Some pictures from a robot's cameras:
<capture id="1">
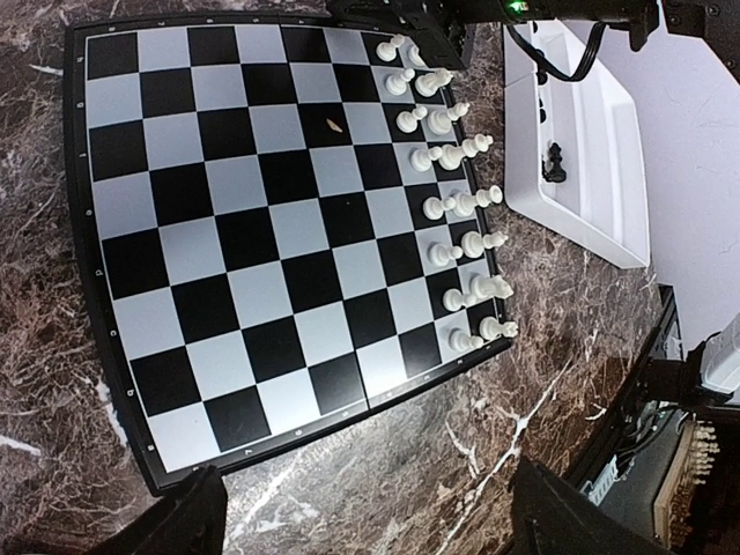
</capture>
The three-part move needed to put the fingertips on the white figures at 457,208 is 6.8 cm to the right, 1.9 cm up and 22.0 cm forward.
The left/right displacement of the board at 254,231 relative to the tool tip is 6.2 cm to the left.
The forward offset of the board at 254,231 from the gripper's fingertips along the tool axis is 14.3 cm.
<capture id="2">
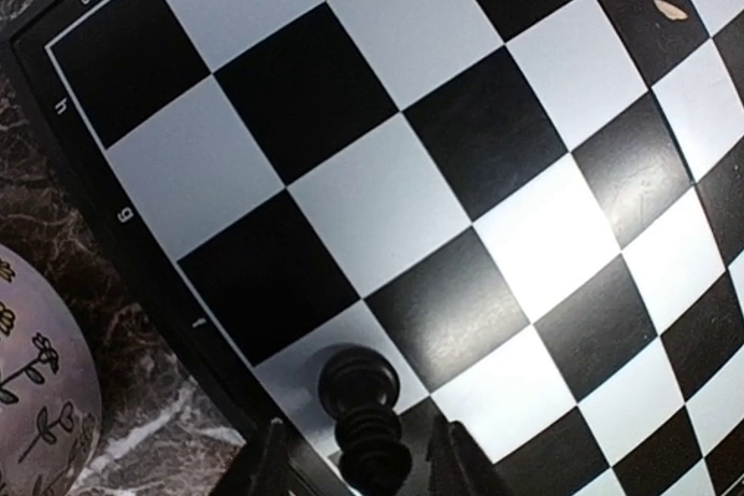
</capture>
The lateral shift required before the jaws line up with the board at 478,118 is 2.8 cm to the right.
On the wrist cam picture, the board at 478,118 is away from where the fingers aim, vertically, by 5.3 cm up.
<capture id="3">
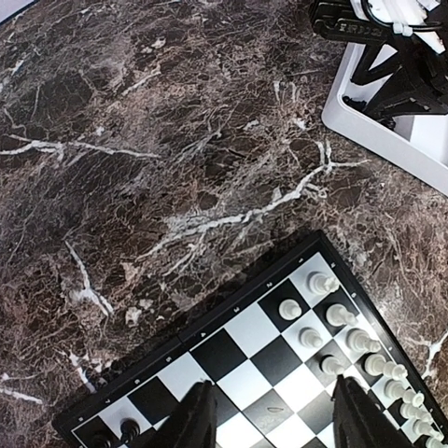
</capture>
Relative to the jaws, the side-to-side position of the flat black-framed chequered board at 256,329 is 1.2 cm to the left.
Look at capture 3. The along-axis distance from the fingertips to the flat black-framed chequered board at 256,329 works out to 12.1 cm.
